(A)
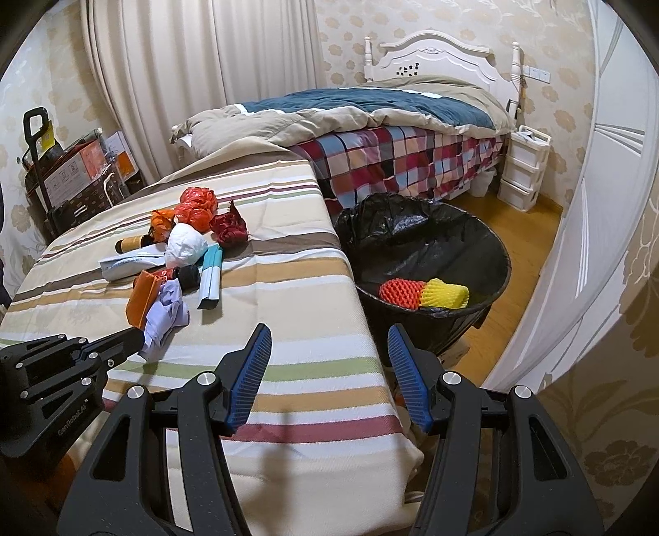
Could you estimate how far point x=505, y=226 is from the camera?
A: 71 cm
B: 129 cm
B

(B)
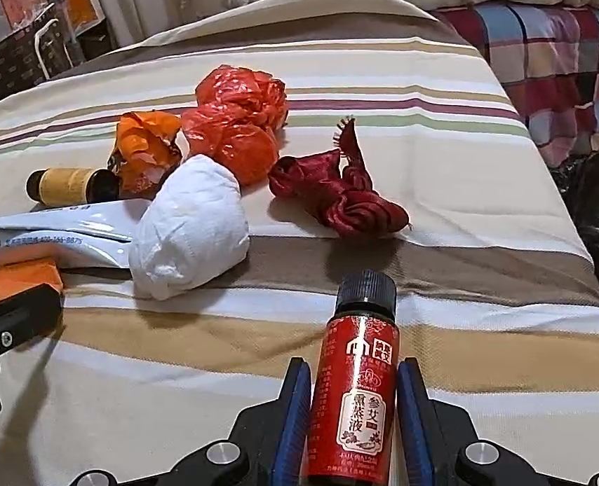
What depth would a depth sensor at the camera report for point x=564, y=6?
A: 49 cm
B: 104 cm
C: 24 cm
A

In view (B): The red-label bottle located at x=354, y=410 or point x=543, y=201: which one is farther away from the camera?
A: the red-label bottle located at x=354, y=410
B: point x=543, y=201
B

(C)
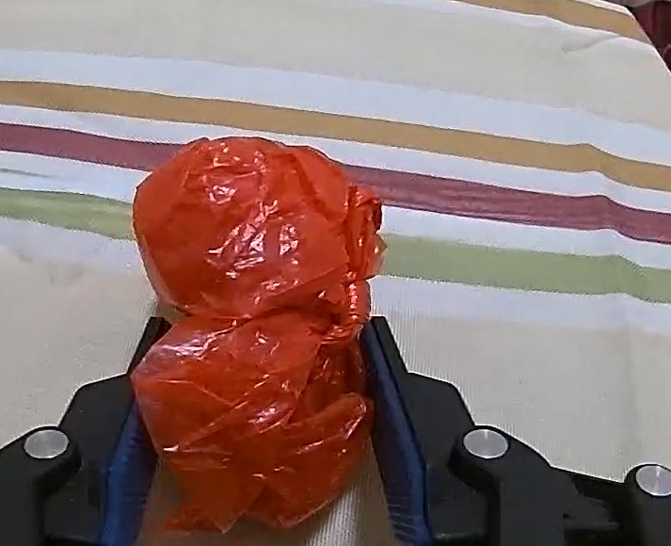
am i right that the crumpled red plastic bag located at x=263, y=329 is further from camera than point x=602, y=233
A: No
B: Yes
A

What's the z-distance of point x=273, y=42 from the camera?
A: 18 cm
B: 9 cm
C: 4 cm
A

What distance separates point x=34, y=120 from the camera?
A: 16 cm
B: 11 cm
A

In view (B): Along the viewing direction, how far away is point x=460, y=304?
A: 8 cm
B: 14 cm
B

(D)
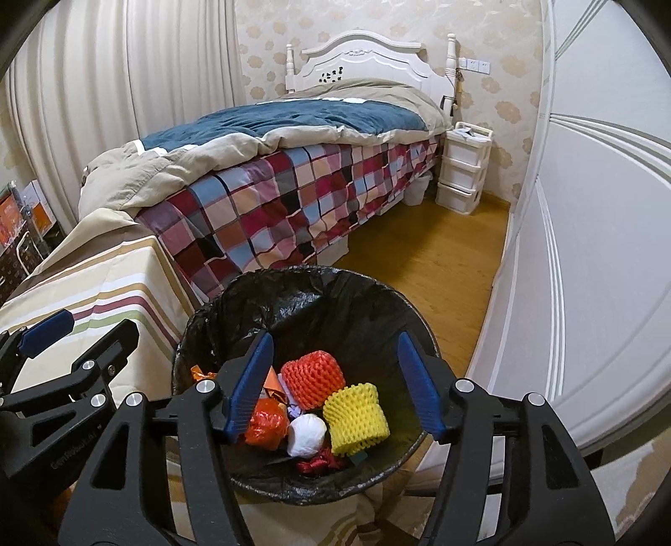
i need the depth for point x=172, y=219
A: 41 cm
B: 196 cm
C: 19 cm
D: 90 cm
A

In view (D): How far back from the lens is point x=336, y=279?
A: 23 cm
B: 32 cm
B

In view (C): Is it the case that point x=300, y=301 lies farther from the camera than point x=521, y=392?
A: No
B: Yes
A

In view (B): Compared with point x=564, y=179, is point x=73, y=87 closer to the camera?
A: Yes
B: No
B

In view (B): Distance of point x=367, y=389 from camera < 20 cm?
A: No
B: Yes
B

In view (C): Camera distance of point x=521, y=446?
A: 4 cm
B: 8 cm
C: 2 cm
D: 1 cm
B

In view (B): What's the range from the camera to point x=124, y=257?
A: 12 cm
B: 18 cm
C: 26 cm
B

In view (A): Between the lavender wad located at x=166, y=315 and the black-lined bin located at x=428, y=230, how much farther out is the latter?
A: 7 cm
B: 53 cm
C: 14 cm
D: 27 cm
D

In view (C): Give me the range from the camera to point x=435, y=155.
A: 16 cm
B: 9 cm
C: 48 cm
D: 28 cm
A

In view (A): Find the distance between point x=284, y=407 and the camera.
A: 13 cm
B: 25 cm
A

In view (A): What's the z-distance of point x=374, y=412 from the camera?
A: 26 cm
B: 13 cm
B

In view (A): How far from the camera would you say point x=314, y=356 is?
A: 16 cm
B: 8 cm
A

